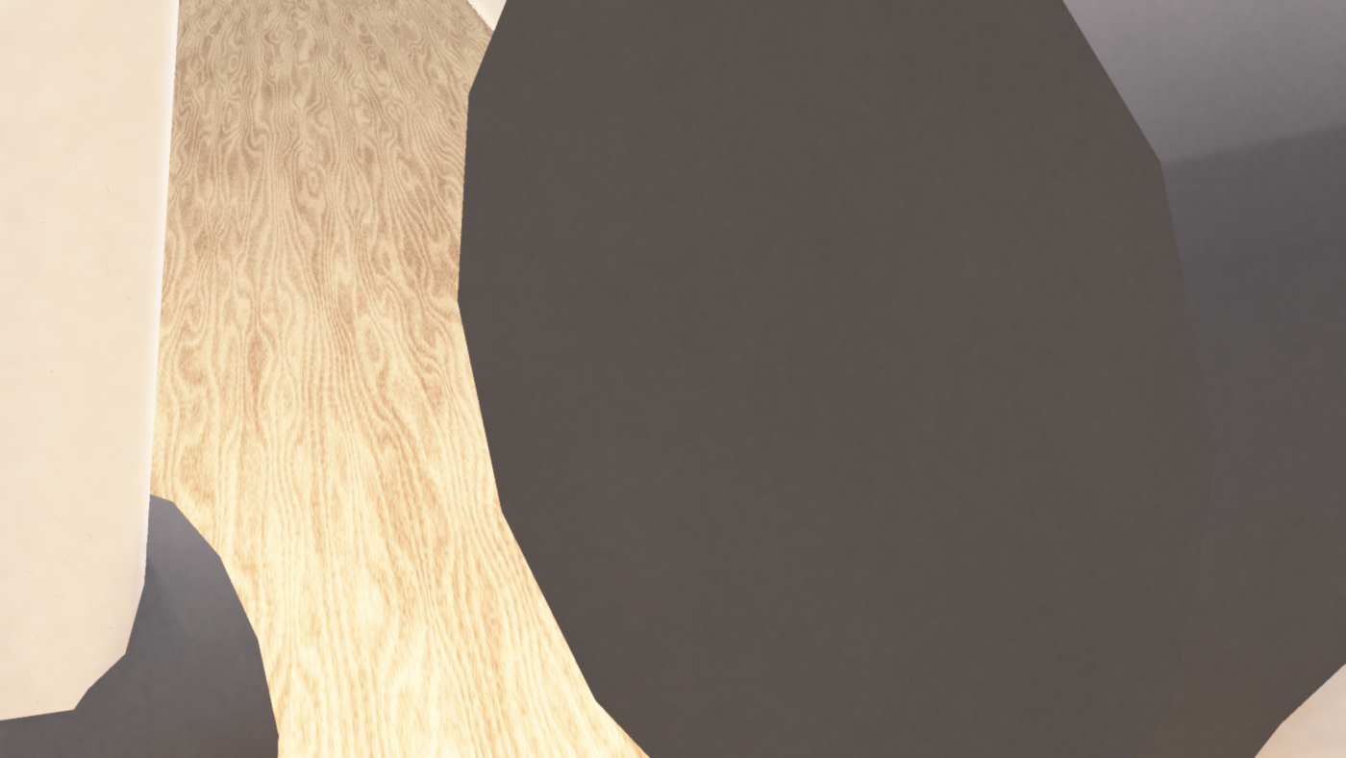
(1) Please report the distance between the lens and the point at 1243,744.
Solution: The depth is 0.217m.
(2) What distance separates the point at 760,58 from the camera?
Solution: 0.221m from the camera.
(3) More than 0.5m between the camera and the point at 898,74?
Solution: no
